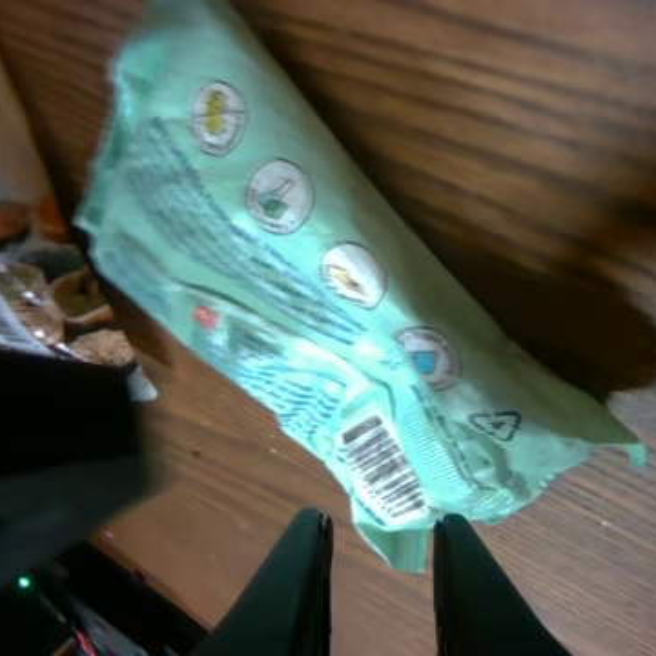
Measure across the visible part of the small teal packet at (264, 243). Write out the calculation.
Real span ≈ 11.9 cm
Opposite edges: (113, 83), (515, 510)
Apparent span = √((515 - 113)² + (510 - 83)²) = 586 px
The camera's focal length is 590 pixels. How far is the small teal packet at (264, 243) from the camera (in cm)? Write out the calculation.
Distance from the camera = focal length · real span / apparent span = 590 · 11.9 / 586 = 12.0 cm
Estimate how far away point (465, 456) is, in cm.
11.5
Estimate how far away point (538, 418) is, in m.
0.10
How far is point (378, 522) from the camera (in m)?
0.14
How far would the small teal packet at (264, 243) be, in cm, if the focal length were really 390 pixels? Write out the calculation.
Distance from the camera = focal length · real span / apparent span = 390 · 11.9 / 586 = 7.9 cm
